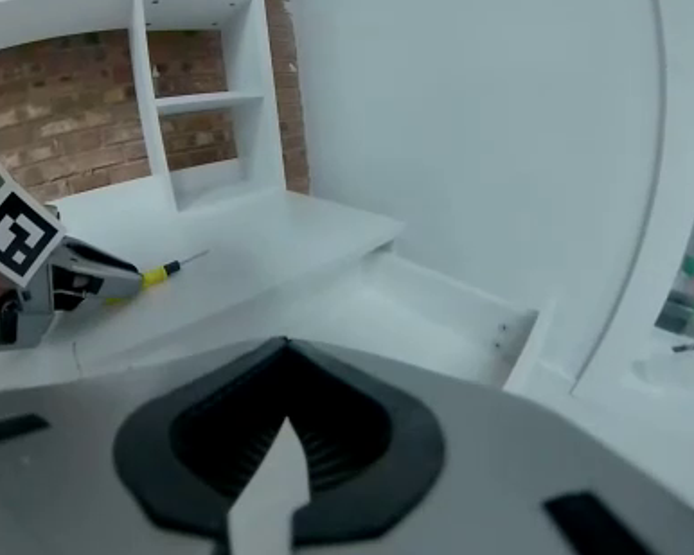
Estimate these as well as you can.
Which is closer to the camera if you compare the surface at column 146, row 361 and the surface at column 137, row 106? The surface at column 146, row 361 is closer.
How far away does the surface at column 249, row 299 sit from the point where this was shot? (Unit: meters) It's 0.293 metres away.
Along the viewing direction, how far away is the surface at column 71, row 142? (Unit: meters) That's 0.439 metres.
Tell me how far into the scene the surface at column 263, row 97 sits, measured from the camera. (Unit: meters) About 0.520 metres from the camera.
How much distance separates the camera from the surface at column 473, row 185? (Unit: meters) I'd say 0.622 metres.
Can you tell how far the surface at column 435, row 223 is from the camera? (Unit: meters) 0.752 metres.
